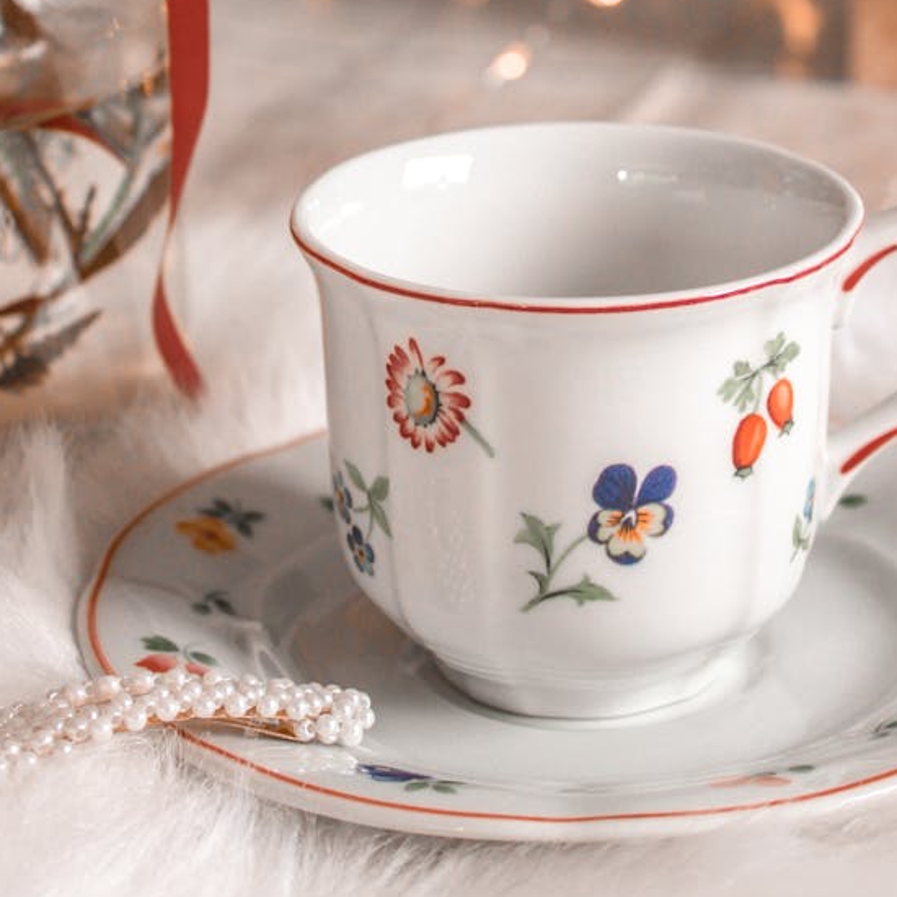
length the teacup rim at pixel (583, 305) please
[cm]
~8.3 cm
